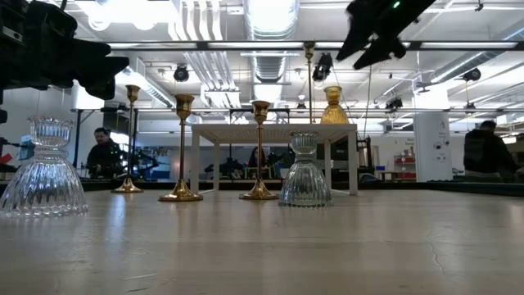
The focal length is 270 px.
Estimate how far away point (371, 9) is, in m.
0.51
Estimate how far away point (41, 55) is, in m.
0.33
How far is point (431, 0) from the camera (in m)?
0.46
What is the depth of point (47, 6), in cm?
36.4
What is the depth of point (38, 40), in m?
0.32
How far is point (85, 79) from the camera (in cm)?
40.9
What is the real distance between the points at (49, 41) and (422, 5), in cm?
57.0
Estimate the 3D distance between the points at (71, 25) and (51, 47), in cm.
8.8
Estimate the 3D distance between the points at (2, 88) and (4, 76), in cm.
4.2
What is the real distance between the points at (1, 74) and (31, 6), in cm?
10.2
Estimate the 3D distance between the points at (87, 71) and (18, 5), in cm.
13.2
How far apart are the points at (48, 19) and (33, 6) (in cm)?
2.4
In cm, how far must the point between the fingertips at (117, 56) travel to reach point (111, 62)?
3.2
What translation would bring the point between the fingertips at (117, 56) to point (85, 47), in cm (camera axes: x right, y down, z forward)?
-2.7, -0.1, -2.7
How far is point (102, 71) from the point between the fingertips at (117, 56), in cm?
4.8
